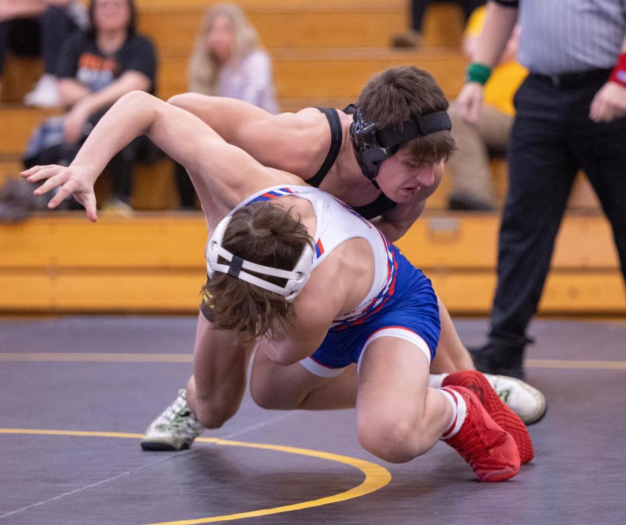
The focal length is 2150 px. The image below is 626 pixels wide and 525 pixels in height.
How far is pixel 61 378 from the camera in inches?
305

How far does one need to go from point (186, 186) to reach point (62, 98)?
87cm

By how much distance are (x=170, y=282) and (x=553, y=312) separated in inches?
81.9

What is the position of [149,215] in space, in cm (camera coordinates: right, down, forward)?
(-89, -26, 1177)

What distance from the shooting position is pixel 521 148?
7031 millimetres

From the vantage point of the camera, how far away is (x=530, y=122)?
700 cm

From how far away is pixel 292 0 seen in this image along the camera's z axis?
15773mm

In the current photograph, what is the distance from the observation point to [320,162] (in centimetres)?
485

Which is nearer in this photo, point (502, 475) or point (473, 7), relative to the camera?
point (502, 475)

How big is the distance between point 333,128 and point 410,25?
9652 millimetres

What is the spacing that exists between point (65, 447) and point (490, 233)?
592 centimetres

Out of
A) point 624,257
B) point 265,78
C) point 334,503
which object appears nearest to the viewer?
point 334,503

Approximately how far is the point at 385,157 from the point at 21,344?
17.7ft

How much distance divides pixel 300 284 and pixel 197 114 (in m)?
0.86

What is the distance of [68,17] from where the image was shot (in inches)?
547

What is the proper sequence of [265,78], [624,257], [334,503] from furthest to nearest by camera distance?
[265,78]
[624,257]
[334,503]

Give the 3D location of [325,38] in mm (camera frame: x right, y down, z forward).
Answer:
(84, -1566, 15047)

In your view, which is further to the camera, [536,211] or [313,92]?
[313,92]

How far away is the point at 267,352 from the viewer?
4629mm

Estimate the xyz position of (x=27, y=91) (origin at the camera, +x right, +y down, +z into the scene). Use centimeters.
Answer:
(-200, -119, 1500)

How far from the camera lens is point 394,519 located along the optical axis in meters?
3.94

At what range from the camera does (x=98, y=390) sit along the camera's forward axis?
7199mm
